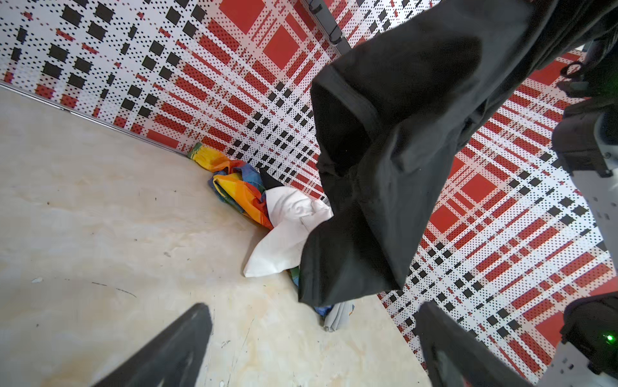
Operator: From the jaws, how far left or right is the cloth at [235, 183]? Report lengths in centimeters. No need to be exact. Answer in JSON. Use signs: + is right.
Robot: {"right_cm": -17}
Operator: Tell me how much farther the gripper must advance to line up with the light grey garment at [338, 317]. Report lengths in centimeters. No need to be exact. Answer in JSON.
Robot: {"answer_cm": 24}
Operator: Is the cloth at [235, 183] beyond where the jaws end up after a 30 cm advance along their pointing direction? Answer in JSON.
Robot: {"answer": true}
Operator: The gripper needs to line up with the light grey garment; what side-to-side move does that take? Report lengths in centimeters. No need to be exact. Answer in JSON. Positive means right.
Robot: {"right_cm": 6}
